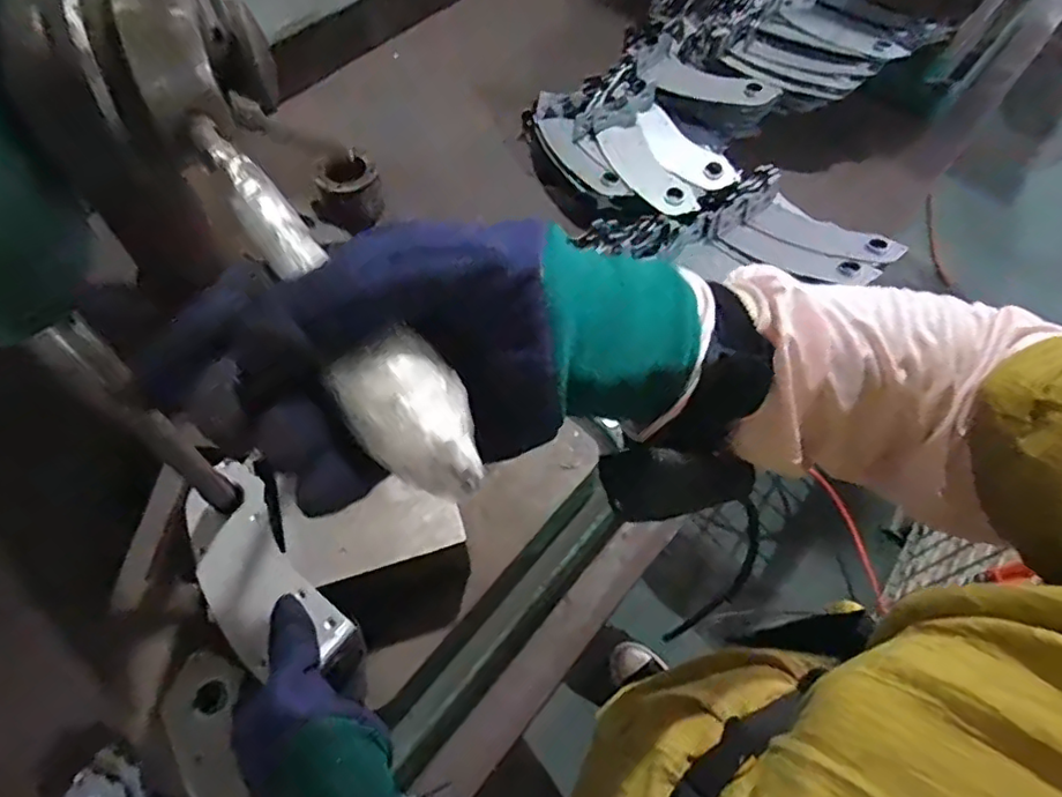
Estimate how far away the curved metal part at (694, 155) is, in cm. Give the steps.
Opposite edges: (639, 116), (729, 184)
Actual size ~ 14.6 cm
Apparent size = sqrt((729 - 639)**2 + (184 - 116)**2) = 113 px
Focal length ~ 670 px
Depth = focal length * actual size / apparent size = 670 * 14.6 / 113 = 86.6 cm
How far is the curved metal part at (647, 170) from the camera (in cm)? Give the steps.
Opposite edges: (609, 128), (685, 213)
Actual size ~ 14.4 cm
Apparent size = sqrt((685 - 609)**2 + (213 - 128)**2) = 114 px
Depth = focal length * actual size / apparent size = 670 * 14.4 / 114 = 84.6 cm
